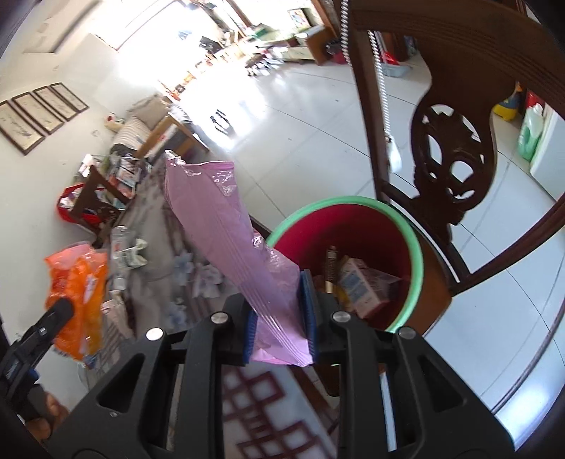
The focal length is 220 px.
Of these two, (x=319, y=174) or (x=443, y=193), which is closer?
(x=443, y=193)

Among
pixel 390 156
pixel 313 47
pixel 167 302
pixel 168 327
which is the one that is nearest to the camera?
pixel 168 327

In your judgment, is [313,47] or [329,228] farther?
[313,47]

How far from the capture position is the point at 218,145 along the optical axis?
207.6 centimetres

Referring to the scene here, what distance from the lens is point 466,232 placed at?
0.705 m

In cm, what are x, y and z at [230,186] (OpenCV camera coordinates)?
(-2.5, -1.7, 10.6)

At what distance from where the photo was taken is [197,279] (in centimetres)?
30.4

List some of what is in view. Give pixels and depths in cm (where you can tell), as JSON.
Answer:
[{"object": "orange bag", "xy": [78, 293]}, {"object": "long pink wrapper", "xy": [230, 240], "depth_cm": 9.4}, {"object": "carved wooden chair", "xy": [456, 141], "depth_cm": 21.1}]

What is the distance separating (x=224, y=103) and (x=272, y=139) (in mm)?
1513

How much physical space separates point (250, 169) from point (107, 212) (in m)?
1.063

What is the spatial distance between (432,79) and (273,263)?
296 millimetres

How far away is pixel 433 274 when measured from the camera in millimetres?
409

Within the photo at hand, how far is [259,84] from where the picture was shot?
238.2 cm

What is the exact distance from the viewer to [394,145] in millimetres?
437

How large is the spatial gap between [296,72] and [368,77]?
233.3 centimetres

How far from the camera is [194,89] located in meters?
3.963

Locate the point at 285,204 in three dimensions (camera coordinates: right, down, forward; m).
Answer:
(0.026, -0.101, 1.284)

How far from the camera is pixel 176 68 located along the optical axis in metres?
3.590
